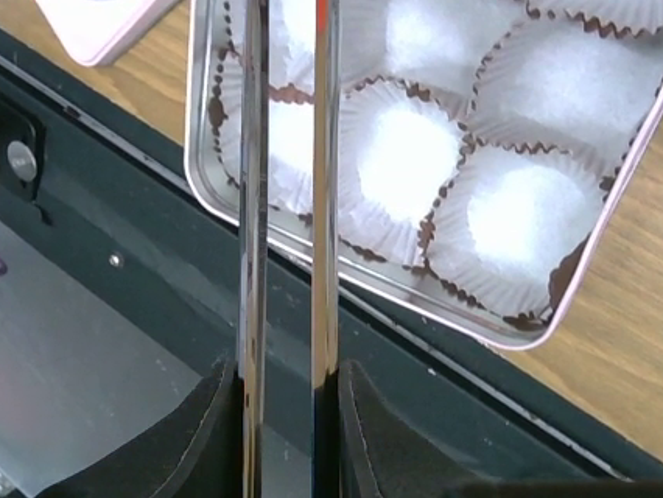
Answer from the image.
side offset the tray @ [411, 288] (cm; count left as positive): -5.2
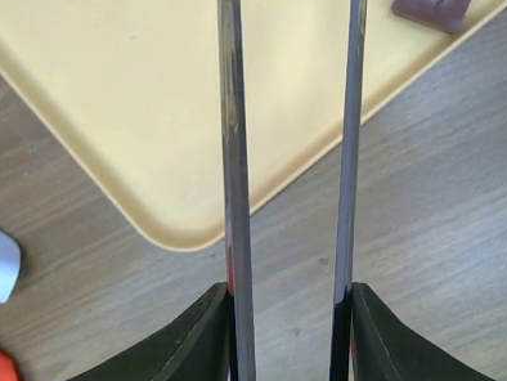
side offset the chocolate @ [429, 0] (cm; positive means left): -6.4
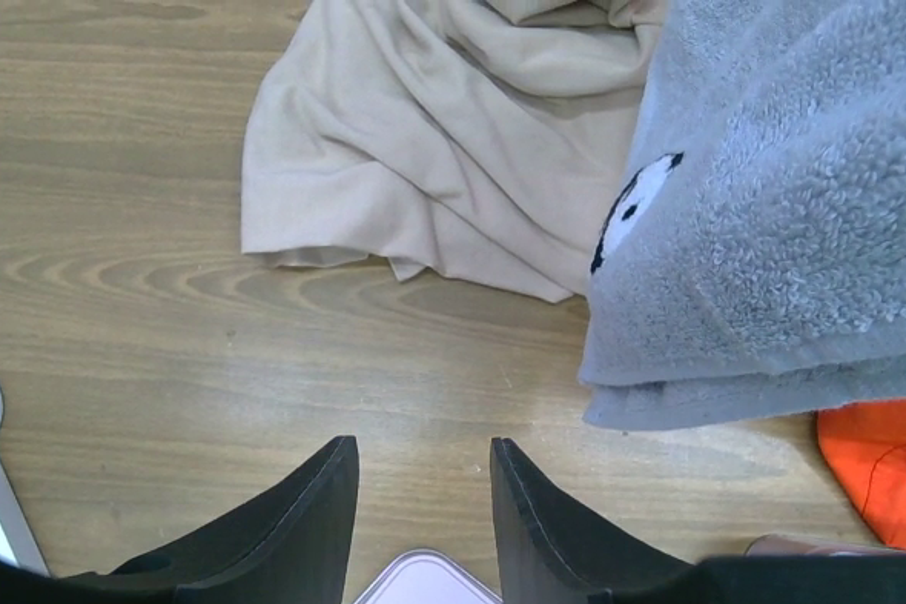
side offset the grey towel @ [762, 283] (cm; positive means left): -6.0
